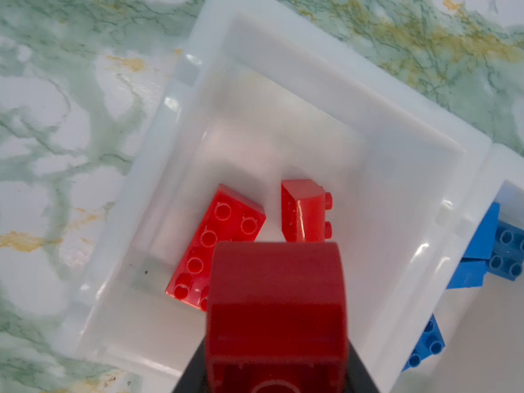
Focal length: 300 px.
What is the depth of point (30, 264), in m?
0.181
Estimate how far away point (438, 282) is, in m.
0.127
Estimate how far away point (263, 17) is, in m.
0.105
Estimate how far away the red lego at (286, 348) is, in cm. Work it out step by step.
Real span ~ 3.1 cm
Opposite edges: (205, 348), (348, 348)
Span in the image = 348 - 205 = 143 px
Depth = focal length * real span / span in the image = 300 * 3.1 / 143 = 6.5 cm
